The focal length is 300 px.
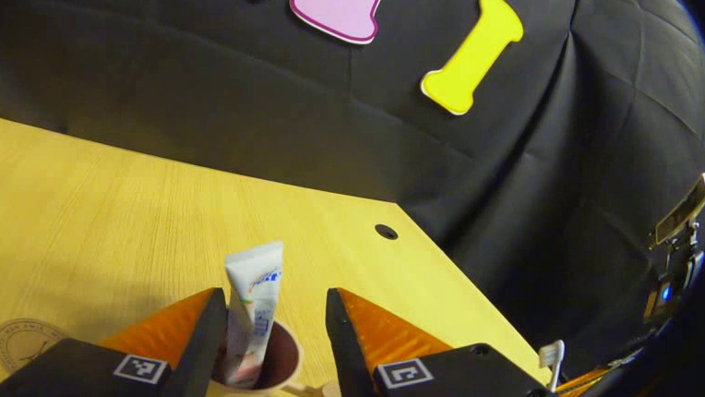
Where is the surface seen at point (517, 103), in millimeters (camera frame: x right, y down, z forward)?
(426, -240, 622)

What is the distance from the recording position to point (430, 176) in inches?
26.61

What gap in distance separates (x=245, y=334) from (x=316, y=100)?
404mm

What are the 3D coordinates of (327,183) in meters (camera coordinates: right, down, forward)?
(-0.051, -0.034, 0.590)

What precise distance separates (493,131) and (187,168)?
2.201 feet

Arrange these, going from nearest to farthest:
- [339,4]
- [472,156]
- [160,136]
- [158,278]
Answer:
[158,278] < [339,4] < [160,136] < [472,156]

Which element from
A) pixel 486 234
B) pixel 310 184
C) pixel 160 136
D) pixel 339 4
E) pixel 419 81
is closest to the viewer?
pixel 339 4

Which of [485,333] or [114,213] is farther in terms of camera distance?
[485,333]

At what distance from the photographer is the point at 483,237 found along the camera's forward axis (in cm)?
81.0

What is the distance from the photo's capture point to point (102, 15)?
0.20m

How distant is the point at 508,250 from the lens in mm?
780

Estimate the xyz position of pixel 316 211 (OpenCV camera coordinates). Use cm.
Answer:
(-6.4, 2.7, 52.1)

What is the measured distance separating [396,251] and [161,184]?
1.371ft

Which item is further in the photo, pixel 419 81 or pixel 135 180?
pixel 419 81

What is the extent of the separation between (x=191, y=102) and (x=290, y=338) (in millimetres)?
380

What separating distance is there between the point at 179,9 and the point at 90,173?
0.29 m

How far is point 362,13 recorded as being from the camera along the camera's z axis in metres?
0.36

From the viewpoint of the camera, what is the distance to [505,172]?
75.8 cm

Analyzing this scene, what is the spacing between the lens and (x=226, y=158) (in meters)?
0.47

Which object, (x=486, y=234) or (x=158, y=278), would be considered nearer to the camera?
(x=158, y=278)

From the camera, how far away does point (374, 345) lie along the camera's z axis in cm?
10.1

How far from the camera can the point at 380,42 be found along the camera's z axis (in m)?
0.41

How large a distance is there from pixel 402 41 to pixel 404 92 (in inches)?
4.17
